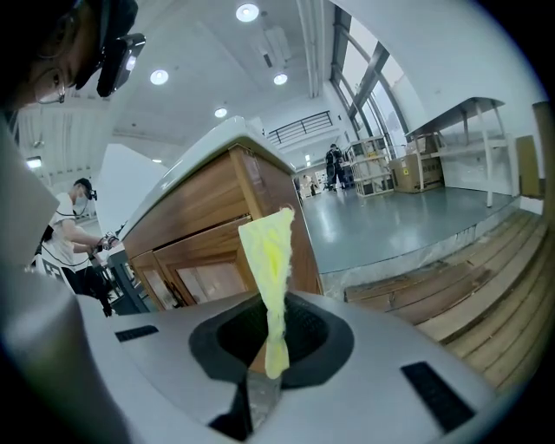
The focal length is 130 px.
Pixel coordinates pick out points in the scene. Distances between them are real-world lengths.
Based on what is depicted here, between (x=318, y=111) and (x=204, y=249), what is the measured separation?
713.1cm

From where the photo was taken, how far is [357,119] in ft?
10.976

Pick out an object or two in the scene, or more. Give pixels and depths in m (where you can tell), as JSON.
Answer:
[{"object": "cloth", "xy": [269, 259]}, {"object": "cabinet", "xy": [208, 204], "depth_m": 0.149}, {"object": "person", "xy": [75, 233]}]

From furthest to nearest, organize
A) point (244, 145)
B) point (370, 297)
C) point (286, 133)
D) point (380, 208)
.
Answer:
1. point (286, 133)
2. point (380, 208)
3. point (370, 297)
4. point (244, 145)

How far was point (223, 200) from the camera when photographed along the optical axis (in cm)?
14.2

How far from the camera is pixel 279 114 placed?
502.8 centimetres

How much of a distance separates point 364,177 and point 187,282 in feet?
7.999

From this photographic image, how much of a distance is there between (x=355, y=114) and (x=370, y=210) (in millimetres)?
4599

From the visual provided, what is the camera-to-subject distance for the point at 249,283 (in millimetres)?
168

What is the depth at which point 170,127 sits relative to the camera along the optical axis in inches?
116.93

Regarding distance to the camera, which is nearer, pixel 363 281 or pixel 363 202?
pixel 363 281

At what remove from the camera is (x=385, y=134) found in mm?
2333

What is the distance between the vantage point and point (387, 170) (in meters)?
1.635

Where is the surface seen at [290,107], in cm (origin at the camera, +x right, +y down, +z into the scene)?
(65.5, -538.7, 485.1)

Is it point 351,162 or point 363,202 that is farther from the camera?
point 351,162

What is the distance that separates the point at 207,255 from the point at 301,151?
644.2 centimetres

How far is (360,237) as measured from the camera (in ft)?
2.564

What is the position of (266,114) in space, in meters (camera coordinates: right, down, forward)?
(-0.463, -5.014, 5.006)
